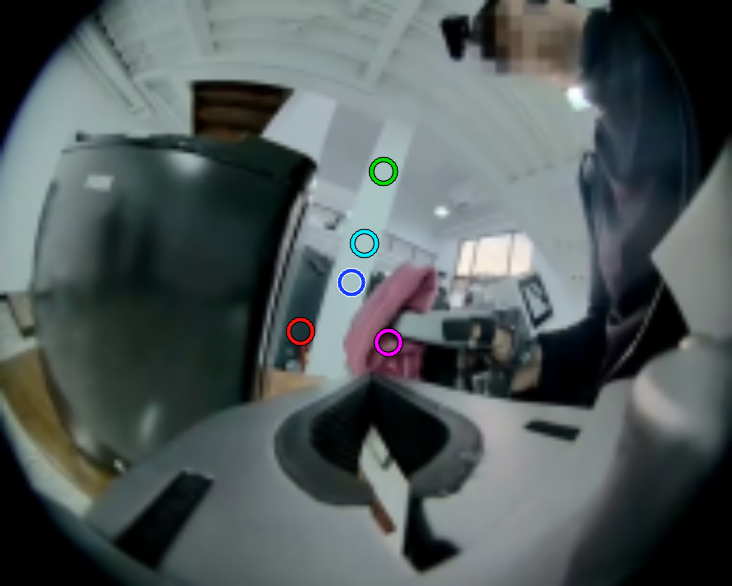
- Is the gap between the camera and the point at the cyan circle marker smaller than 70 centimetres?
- No
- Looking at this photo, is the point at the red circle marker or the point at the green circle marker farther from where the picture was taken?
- The point at the red circle marker
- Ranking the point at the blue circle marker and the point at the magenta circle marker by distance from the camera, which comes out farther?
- The point at the blue circle marker
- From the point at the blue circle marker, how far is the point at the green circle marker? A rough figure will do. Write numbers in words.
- Seventy-seven centimetres
